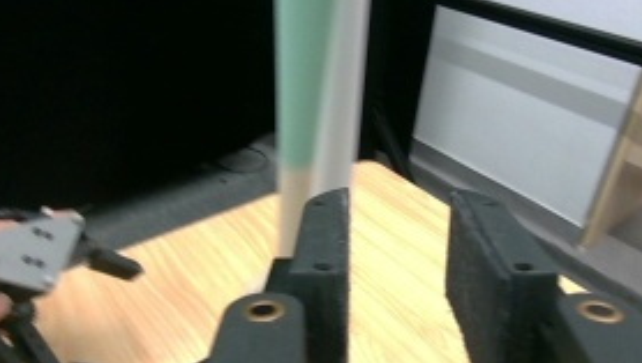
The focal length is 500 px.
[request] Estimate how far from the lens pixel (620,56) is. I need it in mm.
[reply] 997 millimeters
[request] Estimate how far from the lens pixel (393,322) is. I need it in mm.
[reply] 492 millimeters
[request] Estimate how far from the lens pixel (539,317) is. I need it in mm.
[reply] 72 millimeters
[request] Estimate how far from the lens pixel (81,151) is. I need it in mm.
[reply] 1544 millimeters
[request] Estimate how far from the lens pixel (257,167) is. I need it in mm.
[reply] 1971 millimeters
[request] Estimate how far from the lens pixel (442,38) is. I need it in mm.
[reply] 1770 millimeters
